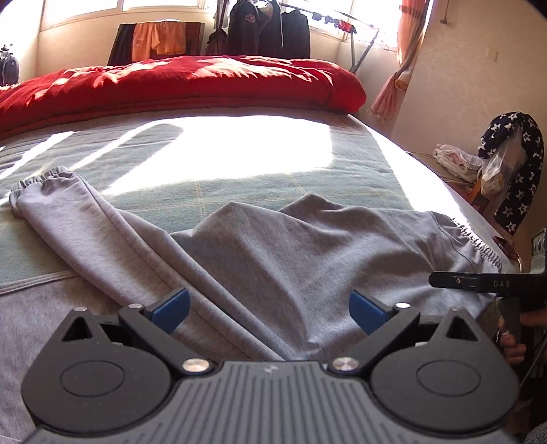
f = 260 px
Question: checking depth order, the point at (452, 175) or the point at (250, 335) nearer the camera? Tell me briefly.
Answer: Should be the point at (250, 335).

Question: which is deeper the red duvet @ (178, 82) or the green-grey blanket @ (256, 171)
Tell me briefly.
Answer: Looks like the red duvet.

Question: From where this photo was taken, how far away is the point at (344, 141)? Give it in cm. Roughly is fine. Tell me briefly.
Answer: The point at (344, 141) sits about 68 cm away.

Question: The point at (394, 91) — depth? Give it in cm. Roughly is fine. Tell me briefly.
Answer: The camera is 173 cm from the point at (394, 91).

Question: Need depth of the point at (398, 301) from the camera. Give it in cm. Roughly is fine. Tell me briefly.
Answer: Maybe 25 cm.

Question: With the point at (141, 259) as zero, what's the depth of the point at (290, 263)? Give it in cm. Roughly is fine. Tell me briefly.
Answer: The gap is 5 cm.

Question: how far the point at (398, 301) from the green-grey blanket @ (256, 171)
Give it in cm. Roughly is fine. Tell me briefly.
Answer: Around 30 cm, point to point.

